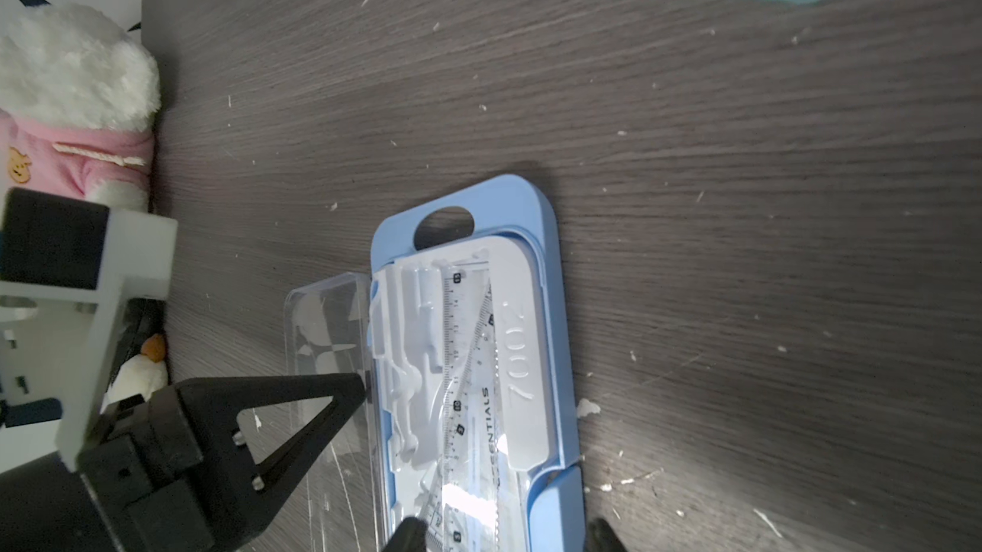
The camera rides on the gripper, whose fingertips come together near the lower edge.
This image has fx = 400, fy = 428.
Please estimate the fingertips' distance from the blue case at column 552, row 318.
That's about 7.3 centimeters.
